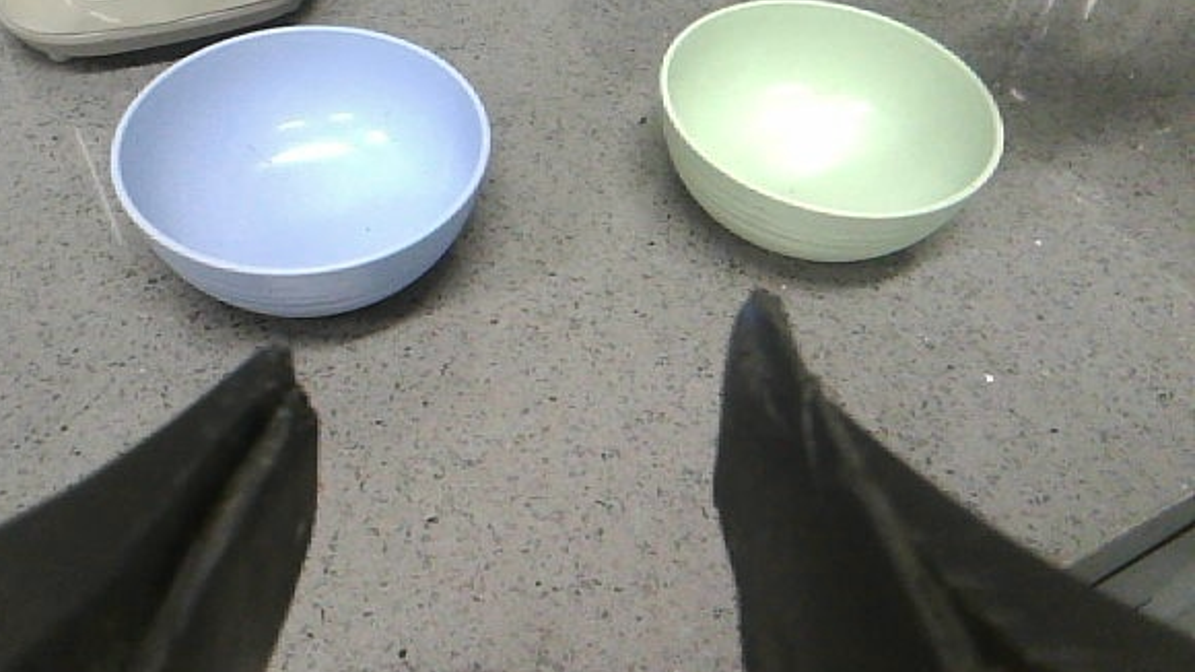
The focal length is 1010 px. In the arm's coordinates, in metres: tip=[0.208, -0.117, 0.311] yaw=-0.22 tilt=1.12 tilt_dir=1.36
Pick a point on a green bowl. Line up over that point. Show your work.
Green bowl: at (827, 128)
Spot straight below the gripper: below the image
Error right in the image: about 0.135 m
Error up in the image: about 0.288 m
Image right, in the arm's axes = (cos(yaw), sin(yaw)) = (cos(-0.22), sin(-0.22)) = (0.976, -0.218)
Image up, in the arm's axes = (-sin(yaw), cos(yaw)) = (0.218, 0.976)
Move = error right * image right + error up * image up = 0.135 * (0.976, -0.218) + 0.288 * (0.218, 0.976) = (0.195, 0.252) m
New position = tip + move = (0.208, -0.117) + (0.195, 0.252) = (0.403, 0.135) m
Distance to move = sqrt(0.195^2 + 0.252^2) = 0.319 m
Already lined up (within 0.02 m)? 0.319 >= 0.02, so no
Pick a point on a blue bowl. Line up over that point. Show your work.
Blue bowl: at (299, 165)
Spot straight below the gripper: below the image
Error right in the image: about -0.094 m
Error up in the image: about 0.244 m
Image right, in the arm's axes = (cos(yaw), sin(yaw)) = (cos(-0.22), sin(-0.22)) = (0.976, -0.218)
Image up, in the arm's axes = (-sin(yaw), cos(yaw)) = (0.218, 0.976)
Move = error right * image right + error up * image up = -0.094 * (0.976, -0.218) + 0.244 * (0.218, 0.976) = (-0.039, 0.259) m
New position = tip + move = (0.208, -0.117) + (-0.039, 0.259) = (0.169, 0.142) m
Distance to move = sqrt((-0.039)^2 + 0.259^2) = 0.262 m
Already lined up (within 0.02 m)? 0.262 >= 0.02, so no
